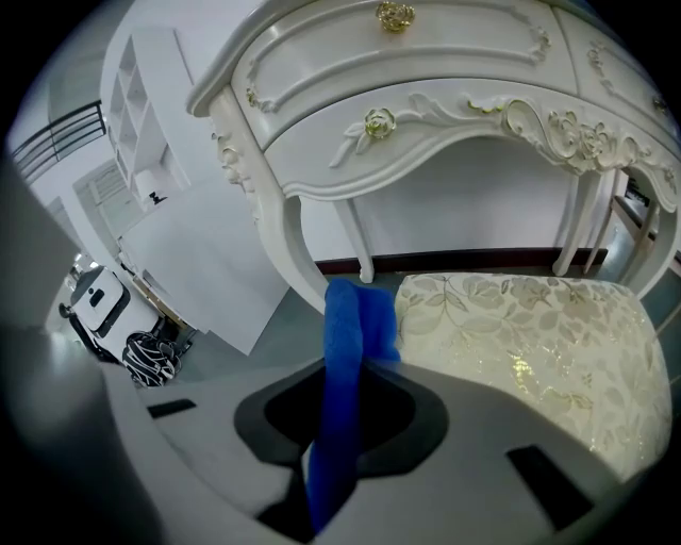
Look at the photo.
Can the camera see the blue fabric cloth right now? yes
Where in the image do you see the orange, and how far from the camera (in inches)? orange not visible
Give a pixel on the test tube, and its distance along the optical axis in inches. not in view
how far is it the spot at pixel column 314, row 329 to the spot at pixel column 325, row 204 22.0 inches
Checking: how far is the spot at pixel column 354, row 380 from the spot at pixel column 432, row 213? 25.0 inches
